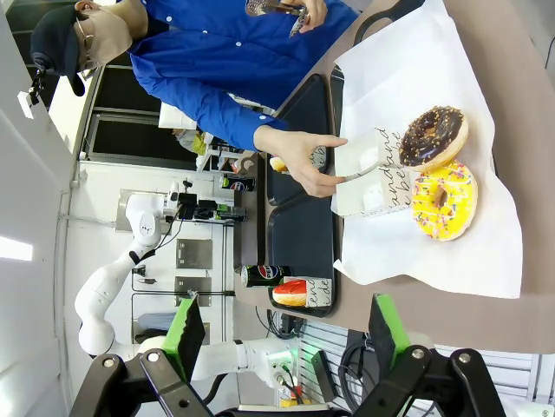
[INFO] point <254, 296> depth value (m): 0.992
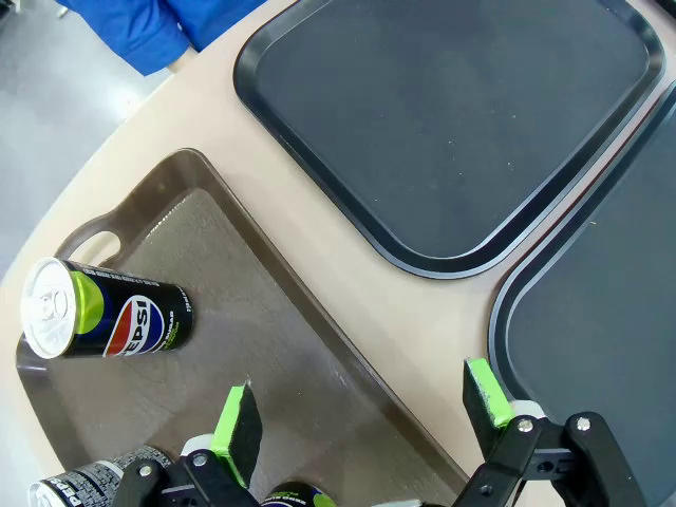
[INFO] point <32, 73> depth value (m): 1.284
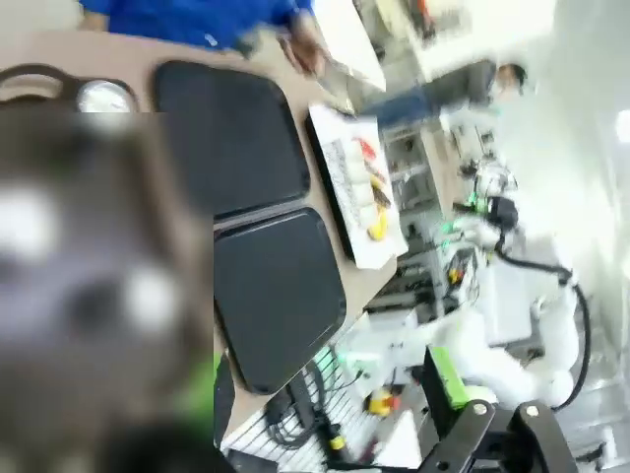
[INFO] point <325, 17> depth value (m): 1.083
